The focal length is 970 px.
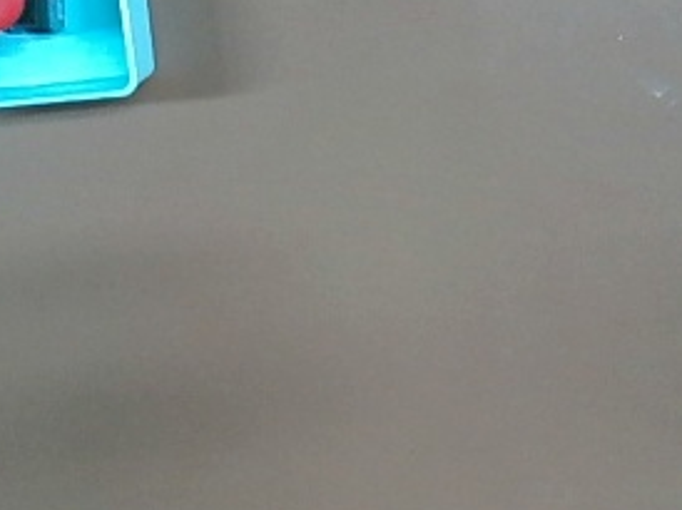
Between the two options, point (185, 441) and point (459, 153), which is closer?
point (459, 153)

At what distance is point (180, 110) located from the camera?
563 millimetres

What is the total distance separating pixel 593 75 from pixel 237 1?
0.687 ft

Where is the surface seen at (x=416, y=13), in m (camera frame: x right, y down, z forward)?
(0.044, -0.139, 0.545)

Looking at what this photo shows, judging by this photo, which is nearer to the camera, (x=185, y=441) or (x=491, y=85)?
(x=491, y=85)

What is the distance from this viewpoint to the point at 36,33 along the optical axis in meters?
0.541

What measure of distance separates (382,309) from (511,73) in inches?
6.26

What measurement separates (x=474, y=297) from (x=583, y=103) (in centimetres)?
13.1

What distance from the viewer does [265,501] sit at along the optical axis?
2.005 feet

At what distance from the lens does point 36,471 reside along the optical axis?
613 millimetres

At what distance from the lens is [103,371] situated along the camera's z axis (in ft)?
1.962

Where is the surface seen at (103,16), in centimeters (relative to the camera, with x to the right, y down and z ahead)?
(-13.7, -13.8, 55.3)

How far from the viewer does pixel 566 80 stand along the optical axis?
549mm

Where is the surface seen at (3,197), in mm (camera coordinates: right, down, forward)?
(-201, -35, 578)

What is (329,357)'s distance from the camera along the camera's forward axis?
59.0 cm

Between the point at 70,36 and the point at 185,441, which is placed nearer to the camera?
the point at 70,36

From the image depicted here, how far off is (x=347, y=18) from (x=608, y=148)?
0.556 feet

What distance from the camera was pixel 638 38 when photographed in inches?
21.35

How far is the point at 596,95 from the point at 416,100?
0.104 meters

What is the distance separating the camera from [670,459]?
1.950ft

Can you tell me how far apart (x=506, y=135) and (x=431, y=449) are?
0.197 metres
